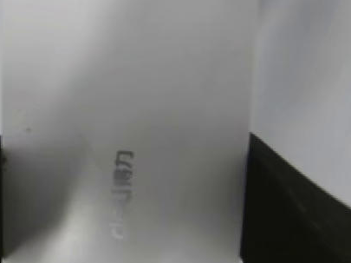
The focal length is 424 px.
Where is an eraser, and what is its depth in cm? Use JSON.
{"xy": [128, 106], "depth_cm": 10.6}
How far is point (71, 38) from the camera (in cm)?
10.4
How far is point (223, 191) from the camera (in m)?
0.107
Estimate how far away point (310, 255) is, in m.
0.071
